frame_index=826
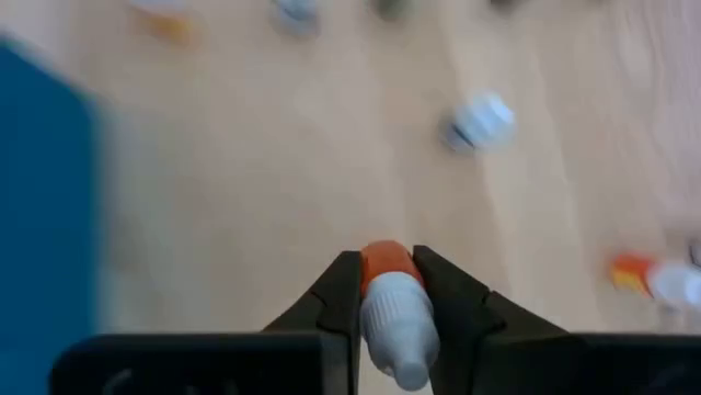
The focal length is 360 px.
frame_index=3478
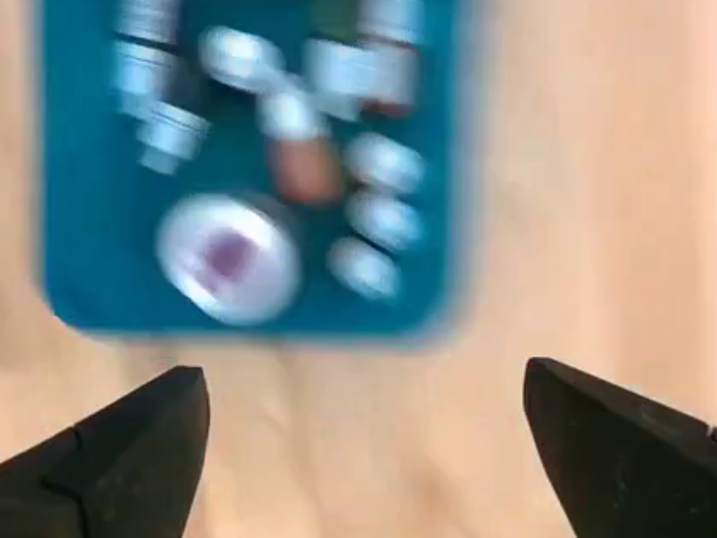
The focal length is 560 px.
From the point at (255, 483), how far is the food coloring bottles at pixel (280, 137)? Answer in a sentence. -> The vector from the point at (255, 483) to the food coloring bottles at pixel (280, 137) has a length of 15.0 cm.
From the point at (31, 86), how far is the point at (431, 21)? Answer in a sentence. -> distance from the point at (31, 86) to the point at (431, 21) is roughly 15.9 cm
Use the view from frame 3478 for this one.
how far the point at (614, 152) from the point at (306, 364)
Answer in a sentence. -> A straight line from the point at (614, 152) to the point at (306, 364) would be 15.6 cm long.
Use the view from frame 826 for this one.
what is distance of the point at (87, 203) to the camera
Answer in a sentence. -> Looking through the camera, the point at (87, 203) is about 18.5 cm away.
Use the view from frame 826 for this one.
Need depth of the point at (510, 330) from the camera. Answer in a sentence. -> Measured from the camera, the point at (510, 330) is 5.8 cm away.
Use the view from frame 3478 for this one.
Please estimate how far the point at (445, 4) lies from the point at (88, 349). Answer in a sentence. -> The straight-line distance between the point at (445, 4) and the point at (88, 349) is 20.2 cm.
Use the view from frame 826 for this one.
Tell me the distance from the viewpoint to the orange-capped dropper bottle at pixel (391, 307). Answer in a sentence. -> Measured from the camera, the orange-capped dropper bottle at pixel (391, 307) is 7.3 cm away.
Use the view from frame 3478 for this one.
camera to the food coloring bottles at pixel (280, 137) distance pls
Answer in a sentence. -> Seen from the camera, the food coloring bottles at pixel (280, 137) lies at a depth of 22.1 cm.
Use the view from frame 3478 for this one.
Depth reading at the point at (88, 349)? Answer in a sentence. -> The estimated depth of the point at (88, 349) from the camera is 22.3 cm.
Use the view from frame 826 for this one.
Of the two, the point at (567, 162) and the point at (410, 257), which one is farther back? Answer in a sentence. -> Between the point at (410, 257) and the point at (567, 162), the one that lies farther from the camera is the point at (567, 162).
